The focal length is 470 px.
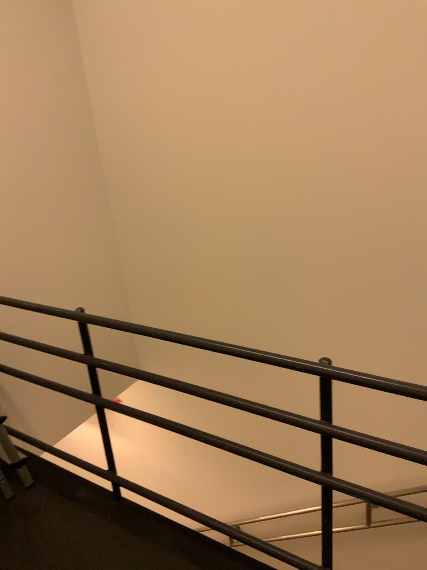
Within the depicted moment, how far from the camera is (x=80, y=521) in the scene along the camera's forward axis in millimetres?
1936

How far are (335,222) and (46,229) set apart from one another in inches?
64.8

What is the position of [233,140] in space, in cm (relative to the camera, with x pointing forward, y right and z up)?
(251, 11, 73)

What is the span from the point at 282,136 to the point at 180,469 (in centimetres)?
272

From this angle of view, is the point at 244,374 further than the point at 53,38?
Yes

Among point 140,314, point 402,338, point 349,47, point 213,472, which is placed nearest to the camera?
point 349,47

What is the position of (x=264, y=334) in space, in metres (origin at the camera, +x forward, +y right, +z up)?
(2.83, 0.31, -0.33)

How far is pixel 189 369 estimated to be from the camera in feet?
10.8

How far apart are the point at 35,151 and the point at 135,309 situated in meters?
1.23

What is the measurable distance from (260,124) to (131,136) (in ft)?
2.89

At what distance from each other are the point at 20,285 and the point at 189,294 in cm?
101

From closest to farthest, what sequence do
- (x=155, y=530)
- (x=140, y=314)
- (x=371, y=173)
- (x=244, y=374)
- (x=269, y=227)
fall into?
1. (x=155, y=530)
2. (x=371, y=173)
3. (x=269, y=227)
4. (x=244, y=374)
5. (x=140, y=314)

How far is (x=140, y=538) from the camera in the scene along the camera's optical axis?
1.84 m

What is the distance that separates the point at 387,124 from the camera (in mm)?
2066

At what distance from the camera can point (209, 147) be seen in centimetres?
260

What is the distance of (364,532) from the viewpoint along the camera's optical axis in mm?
3096

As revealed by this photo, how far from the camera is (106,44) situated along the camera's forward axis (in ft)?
8.98

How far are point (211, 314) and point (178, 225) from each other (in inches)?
23.5

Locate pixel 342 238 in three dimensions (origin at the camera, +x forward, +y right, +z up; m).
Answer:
(2.37, 0.65, 0.20)

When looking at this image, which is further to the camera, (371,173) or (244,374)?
(244,374)

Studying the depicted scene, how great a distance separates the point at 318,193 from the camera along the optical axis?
236 cm

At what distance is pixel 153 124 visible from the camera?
2.75 meters

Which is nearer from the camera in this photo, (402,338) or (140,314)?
(402,338)
